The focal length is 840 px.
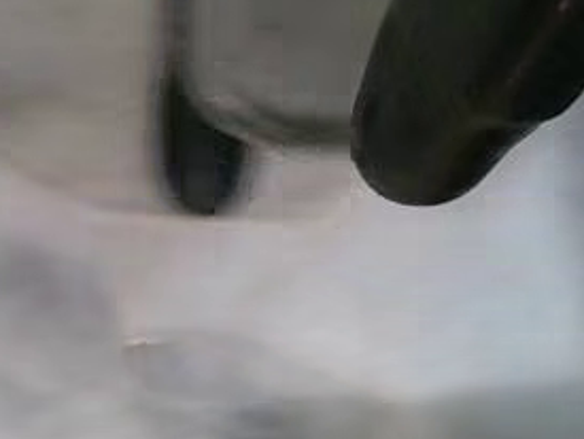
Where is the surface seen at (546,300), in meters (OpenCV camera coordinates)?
(0.179, 0.058, 0.639)

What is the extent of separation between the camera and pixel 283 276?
0.601m

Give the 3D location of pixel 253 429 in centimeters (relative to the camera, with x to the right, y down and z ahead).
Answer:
(-2.8, 14.9, 59.9)

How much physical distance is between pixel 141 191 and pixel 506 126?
51.4 cm

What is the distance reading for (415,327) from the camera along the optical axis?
24.45 inches

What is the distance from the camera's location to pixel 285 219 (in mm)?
601

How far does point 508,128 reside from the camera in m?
0.084

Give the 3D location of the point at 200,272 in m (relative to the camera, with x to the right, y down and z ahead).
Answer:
(-0.065, 0.038, 0.591)

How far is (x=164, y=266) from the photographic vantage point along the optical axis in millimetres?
586

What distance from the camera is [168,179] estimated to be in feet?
1.918

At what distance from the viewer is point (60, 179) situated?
57.3cm

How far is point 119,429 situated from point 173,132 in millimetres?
212

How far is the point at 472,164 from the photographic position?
94 millimetres

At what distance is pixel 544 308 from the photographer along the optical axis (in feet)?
2.098
